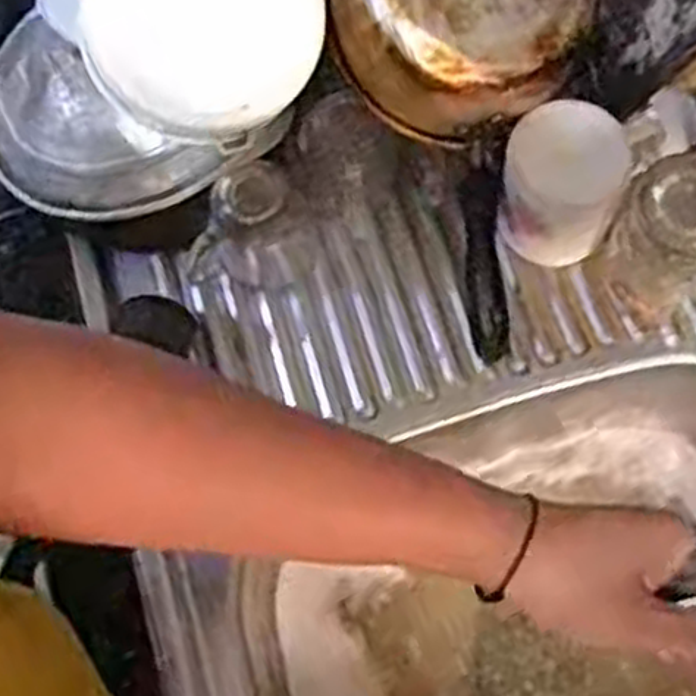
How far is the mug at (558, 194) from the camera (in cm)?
70.9
